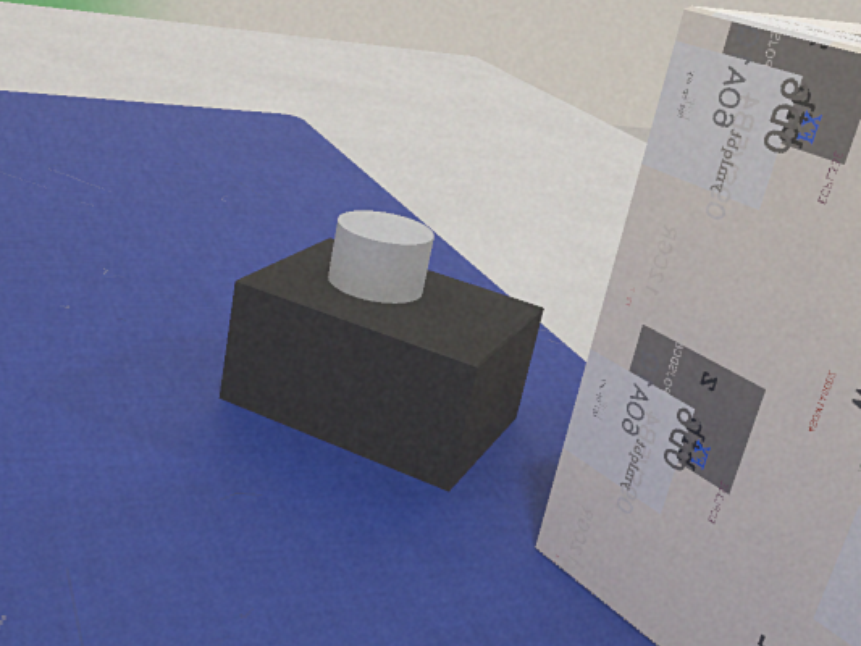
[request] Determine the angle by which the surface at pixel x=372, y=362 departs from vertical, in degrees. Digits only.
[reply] 0
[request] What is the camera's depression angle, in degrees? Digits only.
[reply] 22
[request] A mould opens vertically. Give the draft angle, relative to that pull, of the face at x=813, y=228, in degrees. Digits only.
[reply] 0
